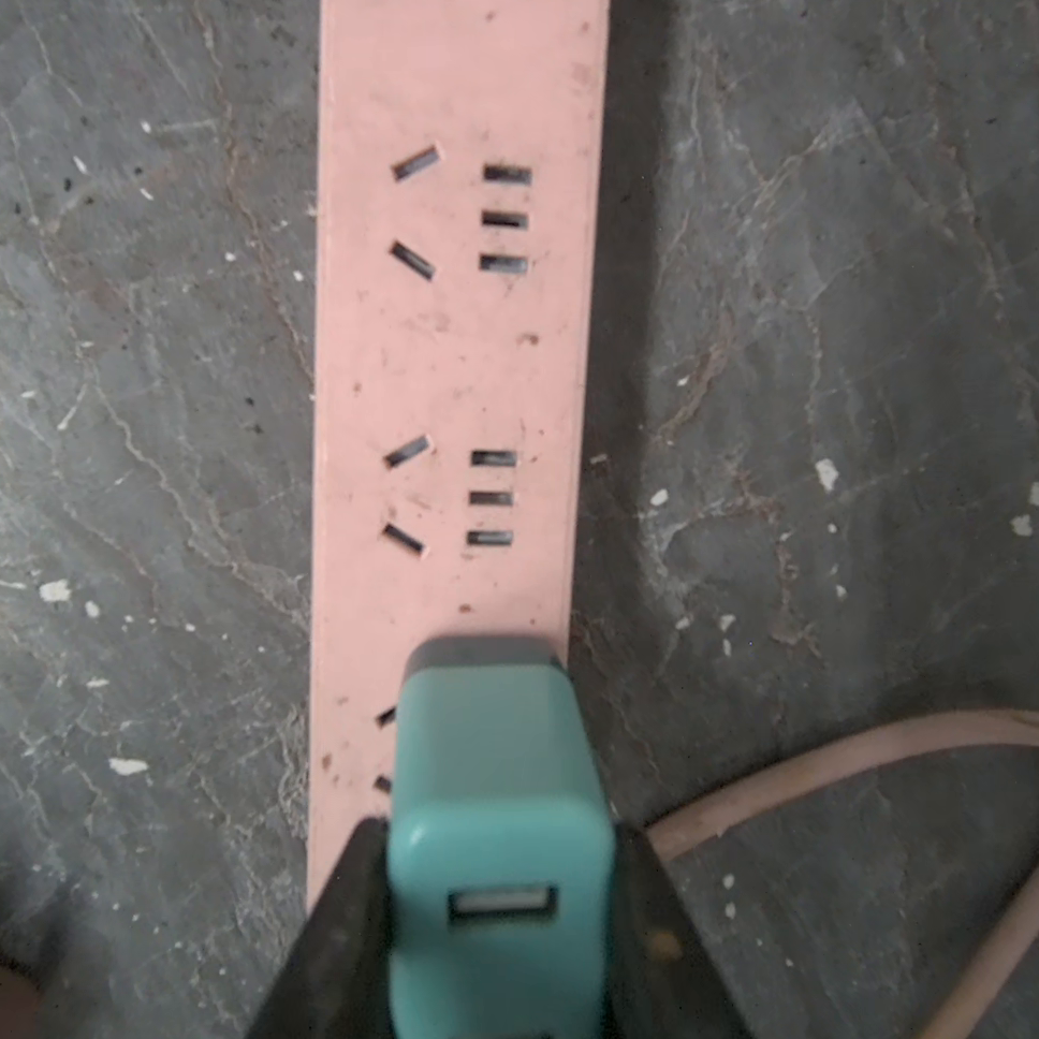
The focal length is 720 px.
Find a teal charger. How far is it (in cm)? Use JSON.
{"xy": [501, 822], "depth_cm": 7.4}
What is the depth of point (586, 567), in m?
0.153
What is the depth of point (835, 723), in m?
0.168
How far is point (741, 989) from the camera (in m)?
0.174
